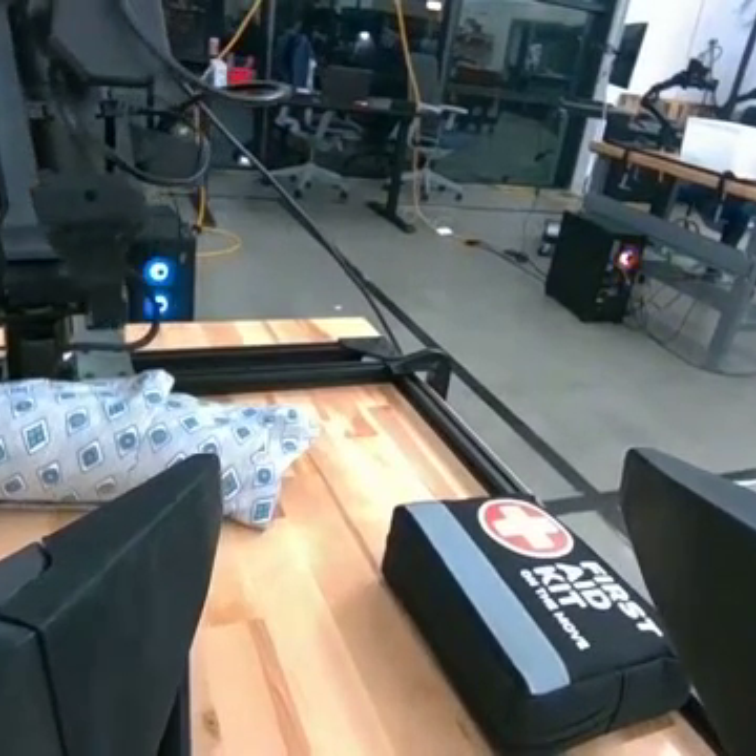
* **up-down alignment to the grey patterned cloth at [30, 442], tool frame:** 0.16 m down
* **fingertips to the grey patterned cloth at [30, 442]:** 0.45 m
